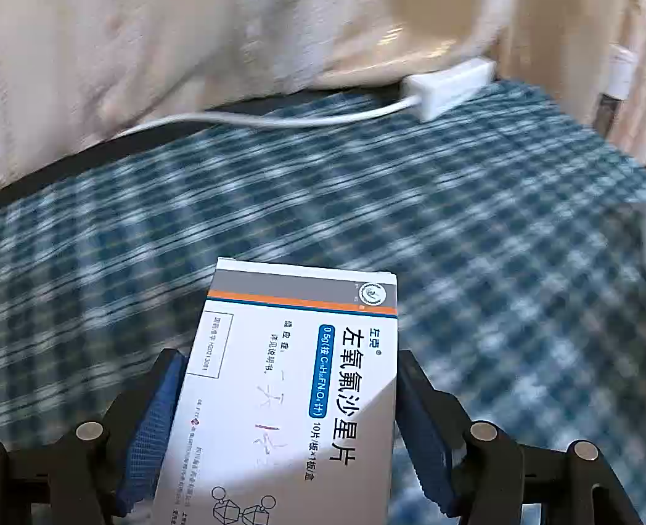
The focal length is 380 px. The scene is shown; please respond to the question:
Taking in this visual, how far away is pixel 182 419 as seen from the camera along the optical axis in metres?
0.094

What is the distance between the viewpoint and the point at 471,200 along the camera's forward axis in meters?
0.275

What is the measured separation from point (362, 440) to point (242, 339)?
0.046m

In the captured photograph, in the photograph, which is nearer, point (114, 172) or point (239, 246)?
point (239, 246)

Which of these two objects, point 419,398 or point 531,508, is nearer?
point 419,398

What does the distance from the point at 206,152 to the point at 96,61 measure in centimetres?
13.7

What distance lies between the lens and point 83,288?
20.4 cm

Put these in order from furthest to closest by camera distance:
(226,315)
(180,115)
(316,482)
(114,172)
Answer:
(180,115)
(114,172)
(226,315)
(316,482)

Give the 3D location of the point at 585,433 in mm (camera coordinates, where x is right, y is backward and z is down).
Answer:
(142, -150, 90)

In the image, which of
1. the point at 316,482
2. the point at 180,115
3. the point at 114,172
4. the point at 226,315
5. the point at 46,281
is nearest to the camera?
the point at 316,482

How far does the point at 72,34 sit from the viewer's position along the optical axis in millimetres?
227

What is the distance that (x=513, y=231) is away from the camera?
25.3 centimetres

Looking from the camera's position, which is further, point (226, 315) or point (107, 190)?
point (107, 190)

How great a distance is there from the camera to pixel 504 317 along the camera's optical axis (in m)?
0.202

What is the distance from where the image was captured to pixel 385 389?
0.103 meters

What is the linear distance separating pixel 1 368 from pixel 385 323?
21.8 cm

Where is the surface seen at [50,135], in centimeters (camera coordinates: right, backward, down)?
(-25.9, -28.0, -12.3)

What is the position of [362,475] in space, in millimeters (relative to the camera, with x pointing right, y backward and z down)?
(12, -88, 55)

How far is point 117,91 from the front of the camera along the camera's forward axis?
29.0 centimetres

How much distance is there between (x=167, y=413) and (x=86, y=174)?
0.954 ft

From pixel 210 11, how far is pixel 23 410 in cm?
31.8

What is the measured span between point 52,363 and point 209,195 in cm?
16.2

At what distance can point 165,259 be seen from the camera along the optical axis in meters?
0.224
